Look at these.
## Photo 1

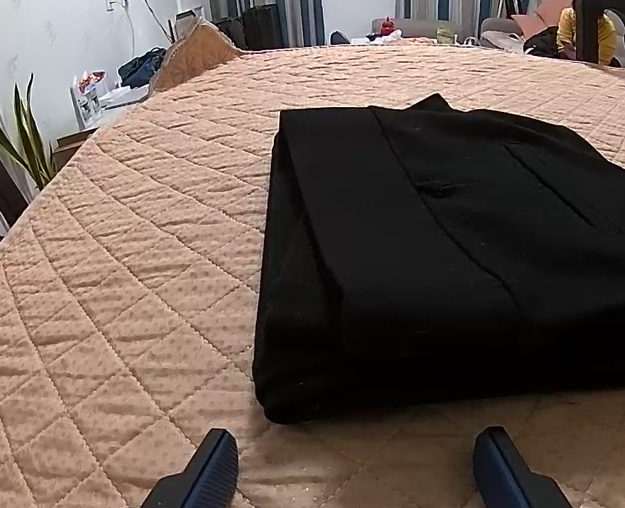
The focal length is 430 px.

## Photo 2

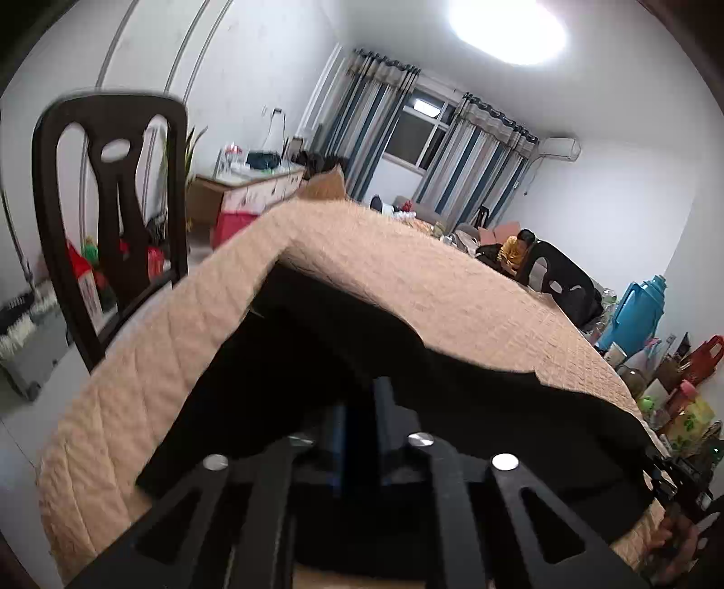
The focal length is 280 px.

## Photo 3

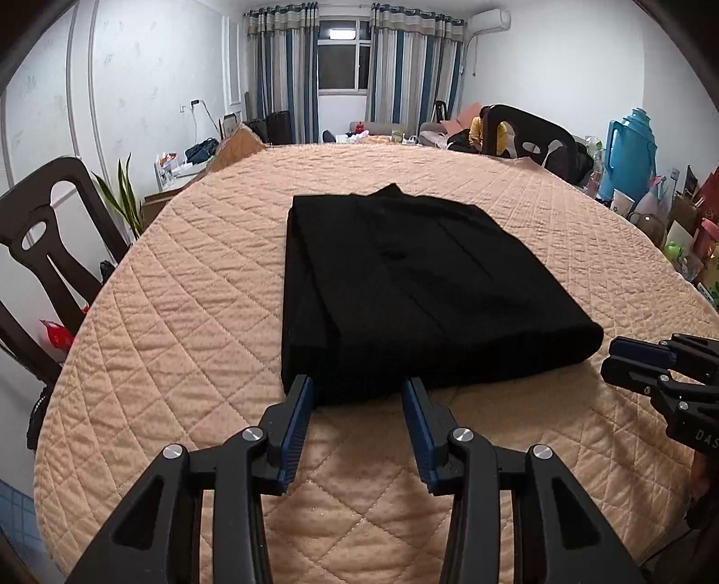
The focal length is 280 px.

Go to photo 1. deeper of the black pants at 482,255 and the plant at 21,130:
The plant
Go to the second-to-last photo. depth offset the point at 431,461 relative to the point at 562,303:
-78.2 centimetres
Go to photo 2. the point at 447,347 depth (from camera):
30.4 centimetres
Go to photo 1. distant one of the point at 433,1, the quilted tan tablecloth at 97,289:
The point at 433,1
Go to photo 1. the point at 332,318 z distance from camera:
11.9 centimetres
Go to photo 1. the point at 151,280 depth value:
19.0 centimetres
